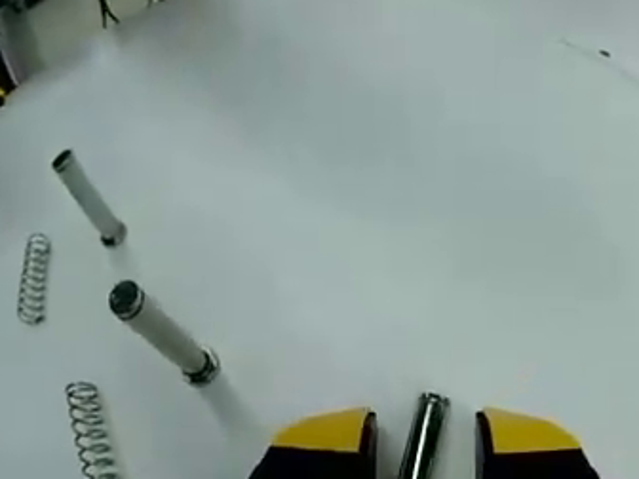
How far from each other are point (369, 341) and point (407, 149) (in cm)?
11.4

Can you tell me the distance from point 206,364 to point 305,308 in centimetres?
4.7

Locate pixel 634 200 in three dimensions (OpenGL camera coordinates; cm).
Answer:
(16.9, 2.2, -17.0)

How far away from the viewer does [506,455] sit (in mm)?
74

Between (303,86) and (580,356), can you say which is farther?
(303,86)

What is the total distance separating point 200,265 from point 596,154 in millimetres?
228

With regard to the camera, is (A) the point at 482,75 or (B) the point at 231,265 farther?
(A) the point at 482,75

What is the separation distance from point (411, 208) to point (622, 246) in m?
0.11

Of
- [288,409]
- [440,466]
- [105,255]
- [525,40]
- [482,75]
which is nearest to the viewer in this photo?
[440,466]

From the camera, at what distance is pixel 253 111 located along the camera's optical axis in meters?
0.26

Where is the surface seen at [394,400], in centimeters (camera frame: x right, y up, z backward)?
(2.5, -5.8, -13.4)

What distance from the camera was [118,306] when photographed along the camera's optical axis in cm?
10.7

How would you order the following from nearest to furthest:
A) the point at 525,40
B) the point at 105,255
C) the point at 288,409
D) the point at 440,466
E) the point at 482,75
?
1. the point at 440,466
2. the point at 288,409
3. the point at 105,255
4. the point at 482,75
5. the point at 525,40

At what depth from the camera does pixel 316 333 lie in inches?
6.14

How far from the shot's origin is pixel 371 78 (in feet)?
0.87

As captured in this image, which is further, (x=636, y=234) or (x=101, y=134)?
(x=101, y=134)

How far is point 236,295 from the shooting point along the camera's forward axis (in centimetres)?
17.3

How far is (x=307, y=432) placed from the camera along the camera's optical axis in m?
0.10

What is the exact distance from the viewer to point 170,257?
19.2 centimetres

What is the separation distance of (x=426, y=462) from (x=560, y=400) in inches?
2.22

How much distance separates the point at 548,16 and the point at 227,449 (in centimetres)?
46.3

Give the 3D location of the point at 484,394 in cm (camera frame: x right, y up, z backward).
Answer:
(5.7, -5.7, -12.9)

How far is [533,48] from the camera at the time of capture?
28.2 cm
